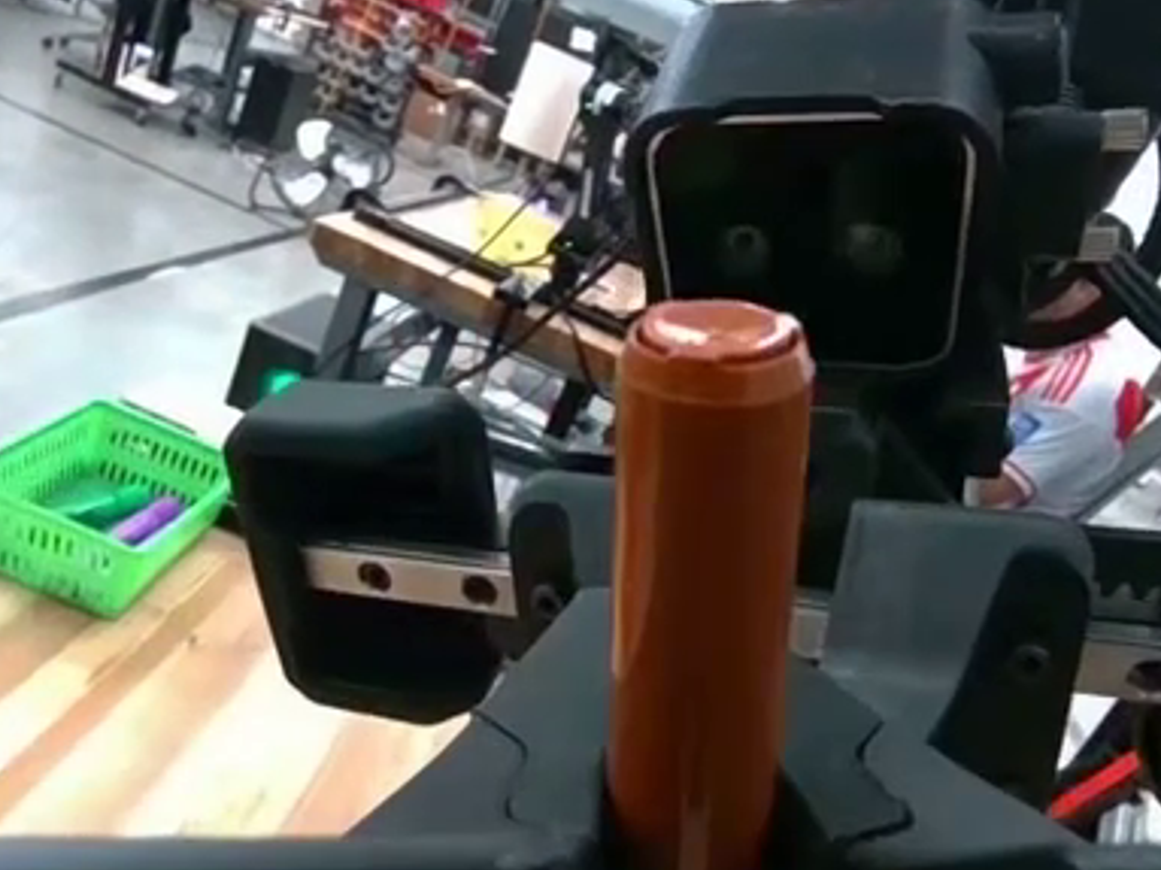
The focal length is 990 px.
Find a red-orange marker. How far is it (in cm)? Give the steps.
Pixel: (704, 604)
Edges: (612, 640), (785, 647)
Size in pixels = sqrt((785 - 612)^2 + (647 - 640)^2) = 173 px
True size ≈ 1.2 cm
Distance = focal length * true size / size in pixels = 990 * 1.2 / 173 = 6.9 cm
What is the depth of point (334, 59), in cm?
469.8
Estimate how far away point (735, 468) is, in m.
0.061
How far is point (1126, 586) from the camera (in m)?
0.145
